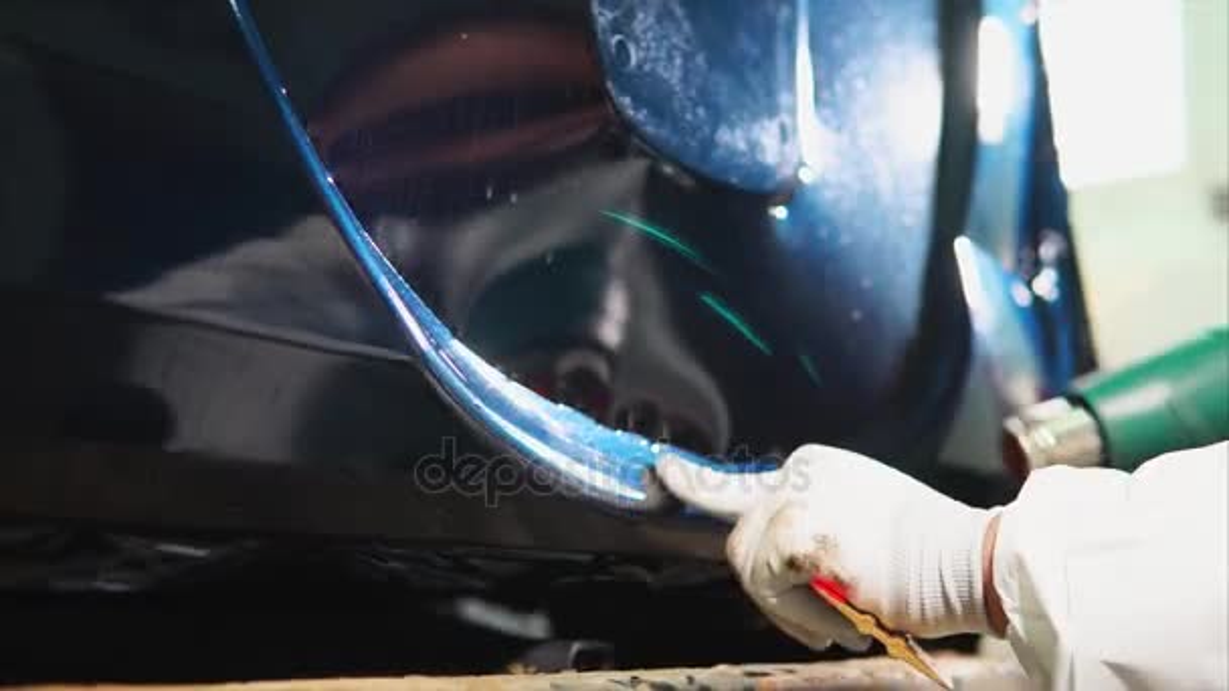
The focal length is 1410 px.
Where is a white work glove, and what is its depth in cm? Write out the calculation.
Location: (843, 542)
Edge pixels: (657, 473), (981, 586)
Span in pixels = sqrt((981 - 657)^2 + (586 - 473)^2) = 343 px
True span ≈ 20.0 cm
Distance from the camera = focal length * true span / span in pixels = 1410 * 20.0 / 343 = 82.2 cm
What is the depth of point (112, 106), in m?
0.71
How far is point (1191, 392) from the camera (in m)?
1.09
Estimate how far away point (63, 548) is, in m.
0.72
